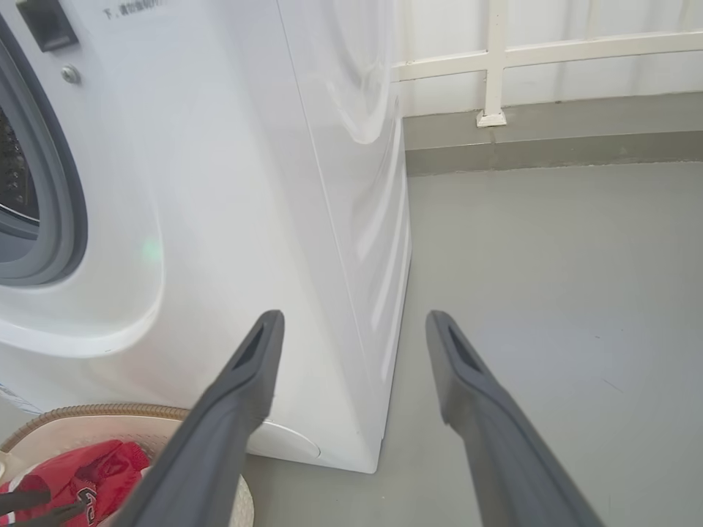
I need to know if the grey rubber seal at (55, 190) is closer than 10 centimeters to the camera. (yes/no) No
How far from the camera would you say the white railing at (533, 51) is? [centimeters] 73.7 centimeters
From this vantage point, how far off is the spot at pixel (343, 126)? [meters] 0.250 meters
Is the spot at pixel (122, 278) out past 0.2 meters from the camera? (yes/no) Yes
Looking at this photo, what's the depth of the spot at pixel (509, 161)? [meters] 0.793 meters
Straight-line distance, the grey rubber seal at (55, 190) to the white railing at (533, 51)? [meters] 0.864 meters
